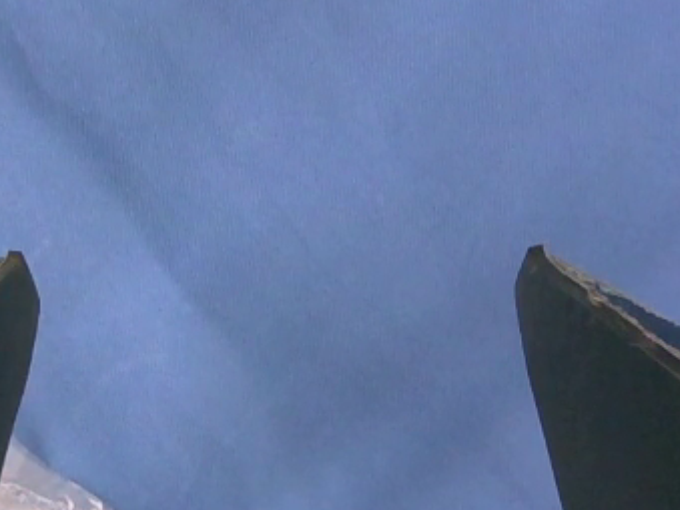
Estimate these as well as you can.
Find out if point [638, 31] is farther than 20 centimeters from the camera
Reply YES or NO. YES.
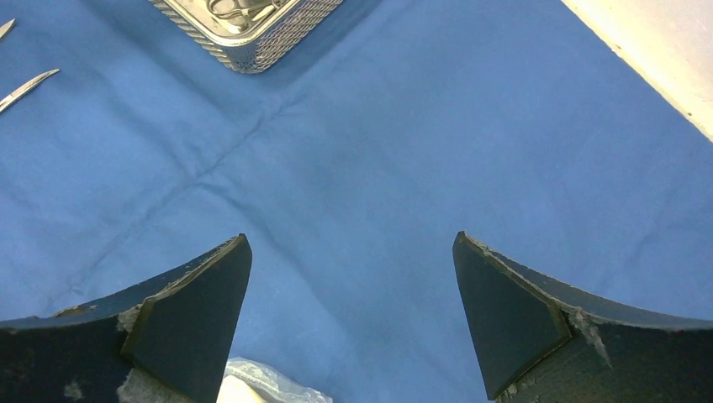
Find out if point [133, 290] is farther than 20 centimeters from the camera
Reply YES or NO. NO.
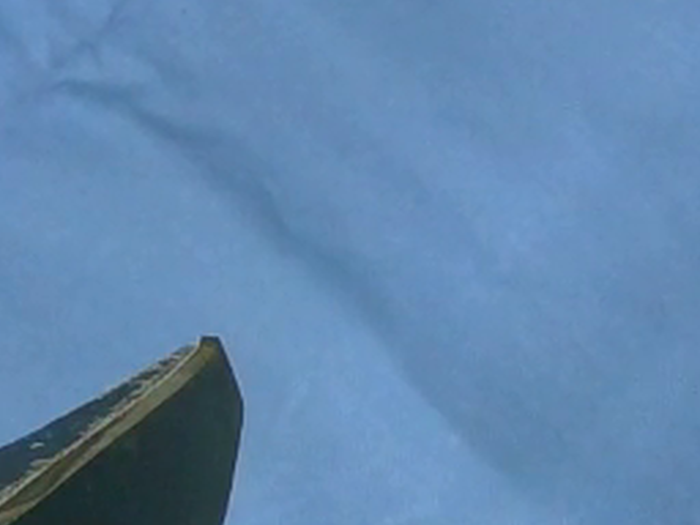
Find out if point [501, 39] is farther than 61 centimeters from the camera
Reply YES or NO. NO.
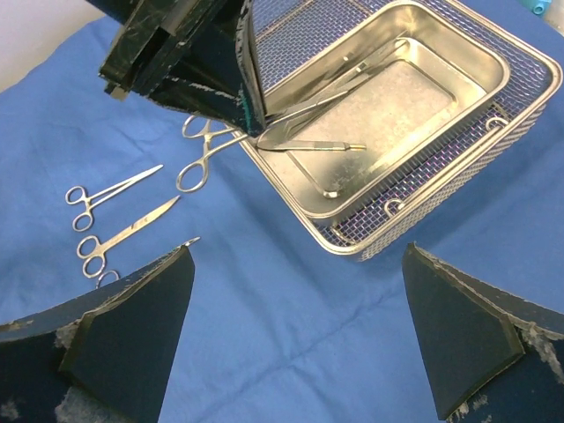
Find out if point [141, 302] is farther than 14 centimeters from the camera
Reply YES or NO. NO.
